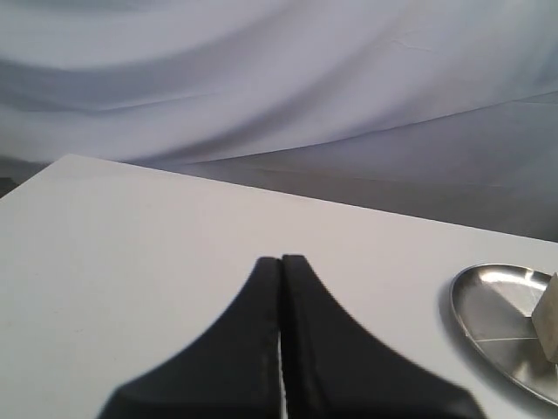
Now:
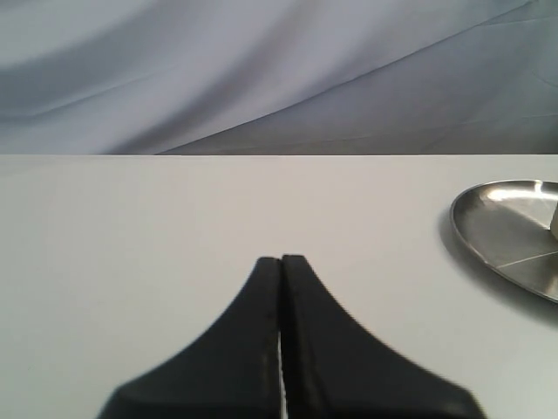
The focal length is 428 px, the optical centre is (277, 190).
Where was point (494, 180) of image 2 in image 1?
[494, 262]
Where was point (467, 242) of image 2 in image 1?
[458, 315]
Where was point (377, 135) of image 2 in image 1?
[402, 181]
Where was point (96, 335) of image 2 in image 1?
[159, 342]
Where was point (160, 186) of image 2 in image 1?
[211, 213]
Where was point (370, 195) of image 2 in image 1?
[386, 255]
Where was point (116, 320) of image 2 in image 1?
[174, 332]
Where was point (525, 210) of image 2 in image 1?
[512, 295]
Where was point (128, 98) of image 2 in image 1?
[185, 110]
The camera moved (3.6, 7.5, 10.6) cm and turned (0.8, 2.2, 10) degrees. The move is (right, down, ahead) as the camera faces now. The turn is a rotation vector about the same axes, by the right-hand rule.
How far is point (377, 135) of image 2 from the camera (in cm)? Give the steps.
In image 1: (402, 181)
Lens distortion: small
With the camera's turn undone = (402, 181) rotated by (-0.8, -2.2, -10) degrees = (381, 167)
Disparity in y = 167 - 135 = 32 px
Pixels from centre = 167 - 190 = -23 px
Depth = (focal length * move down - pixels from centre * move ahead) / disparity = (428 * 7.5 - (-23) * 10.6) / 32 = (3210 - (-243.8)) / 32 = 3453.8 / 32 = 107.9 cm
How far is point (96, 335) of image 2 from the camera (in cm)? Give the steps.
In image 1: (159, 342)
Lens distortion: small
With the camera's turn undone = (159, 342) rotated by (-0.8, -2.2, -10) degrees = (170, 370)
Disparity in x = 170 - 96 = 74 px
Pixels from centre = 170 - 277 = -107 px
Depth = (focal length * move right - pixels from centre * move ahead) / disparity = (428 * 3.6 - (-107) * 10.6) / 74 = (1540.8 - (-1134.2)) / 74 = 2675 / 74 = 36.1 cm
